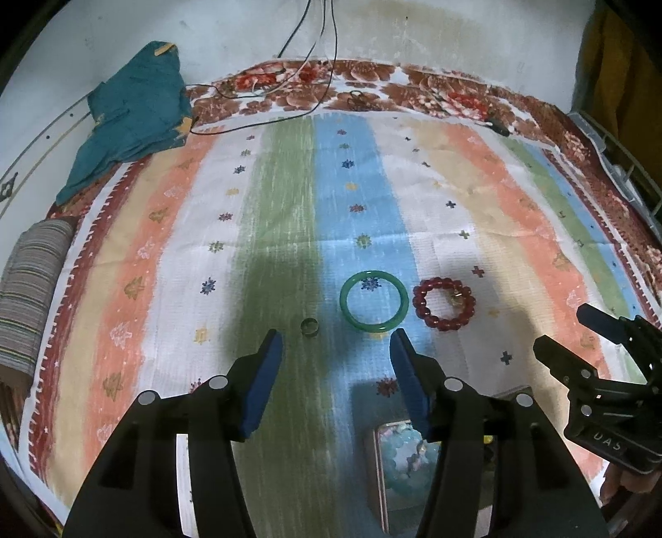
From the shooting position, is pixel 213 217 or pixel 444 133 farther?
pixel 444 133

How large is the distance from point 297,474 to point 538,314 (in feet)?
1.093

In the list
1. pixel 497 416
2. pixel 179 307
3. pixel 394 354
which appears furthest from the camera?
pixel 179 307

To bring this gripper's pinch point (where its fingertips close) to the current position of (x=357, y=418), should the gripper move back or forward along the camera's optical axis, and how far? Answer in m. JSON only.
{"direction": "forward", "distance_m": 0.072}

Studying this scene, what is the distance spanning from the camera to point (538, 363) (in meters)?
0.217

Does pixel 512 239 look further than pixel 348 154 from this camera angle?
No

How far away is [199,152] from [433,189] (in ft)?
1.537

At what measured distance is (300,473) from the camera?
167mm

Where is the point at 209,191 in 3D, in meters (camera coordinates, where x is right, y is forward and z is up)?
(-0.207, 0.366, 0.133)

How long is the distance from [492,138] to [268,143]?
572 mm

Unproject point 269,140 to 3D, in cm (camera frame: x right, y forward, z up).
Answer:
(-13.3, 45.2, 26.9)

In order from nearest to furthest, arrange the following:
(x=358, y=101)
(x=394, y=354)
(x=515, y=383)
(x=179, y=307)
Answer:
(x=394, y=354) → (x=515, y=383) → (x=179, y=307) → (x=358, y=101)

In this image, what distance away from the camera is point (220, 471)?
4.1 centimetres

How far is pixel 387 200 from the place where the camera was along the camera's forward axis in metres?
0.354

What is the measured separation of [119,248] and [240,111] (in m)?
0.471

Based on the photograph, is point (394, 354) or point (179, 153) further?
point (179, 153)

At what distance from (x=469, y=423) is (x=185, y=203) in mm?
437

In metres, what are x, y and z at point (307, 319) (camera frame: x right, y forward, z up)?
(-0.028, 0.252, -0.046)

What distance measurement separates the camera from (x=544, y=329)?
0.794ft

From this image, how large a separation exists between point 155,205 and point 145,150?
11.33 inches

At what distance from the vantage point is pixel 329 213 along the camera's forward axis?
340 millimetres

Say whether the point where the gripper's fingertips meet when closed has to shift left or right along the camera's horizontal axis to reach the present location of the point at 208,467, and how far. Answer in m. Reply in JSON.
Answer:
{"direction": "left", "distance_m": 0.030}

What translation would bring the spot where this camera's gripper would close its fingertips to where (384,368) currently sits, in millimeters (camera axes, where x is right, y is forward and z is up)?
(48, 101, -58)

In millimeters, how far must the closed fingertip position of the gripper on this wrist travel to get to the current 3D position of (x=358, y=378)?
116

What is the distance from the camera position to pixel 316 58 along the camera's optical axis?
0.627m

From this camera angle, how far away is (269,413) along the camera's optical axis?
19.9cm

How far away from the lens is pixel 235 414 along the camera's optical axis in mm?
65
